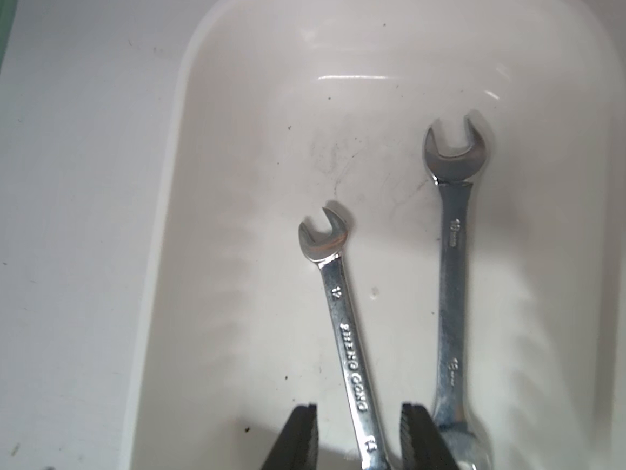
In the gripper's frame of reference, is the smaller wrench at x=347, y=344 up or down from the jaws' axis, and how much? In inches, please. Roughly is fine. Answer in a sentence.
The gripper's vertical error to the smaller wrench at x=347, y=344, expressed in its own frame, is 2 in down.
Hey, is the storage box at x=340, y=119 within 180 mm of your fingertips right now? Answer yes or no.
Yes
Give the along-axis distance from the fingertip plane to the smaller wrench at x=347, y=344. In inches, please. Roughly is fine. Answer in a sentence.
The remaining forward travel before the fingers are even with the smaller wrench at x=347, y=344 is 3 in.
